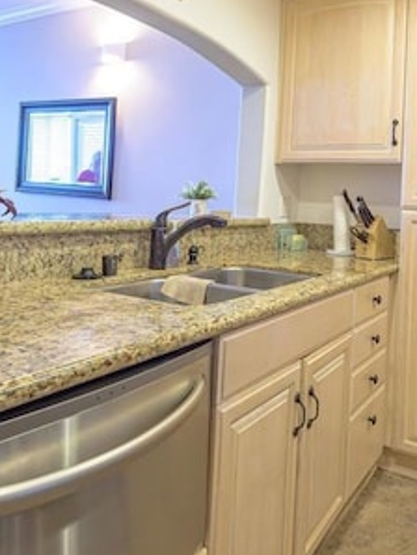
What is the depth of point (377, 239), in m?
2.383
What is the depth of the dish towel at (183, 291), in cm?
158.0
